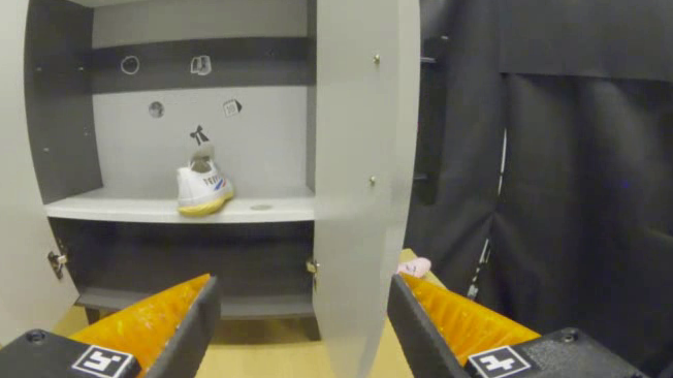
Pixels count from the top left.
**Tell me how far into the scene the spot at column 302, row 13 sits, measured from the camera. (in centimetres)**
62.4 centimetres

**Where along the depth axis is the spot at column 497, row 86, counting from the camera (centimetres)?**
103.8 centimetres

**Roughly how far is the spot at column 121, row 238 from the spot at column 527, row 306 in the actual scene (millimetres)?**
1326 millimetres

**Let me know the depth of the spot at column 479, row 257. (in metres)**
1.294 metres

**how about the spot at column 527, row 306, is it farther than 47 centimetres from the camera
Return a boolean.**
true

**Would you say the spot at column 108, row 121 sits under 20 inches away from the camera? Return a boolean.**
false

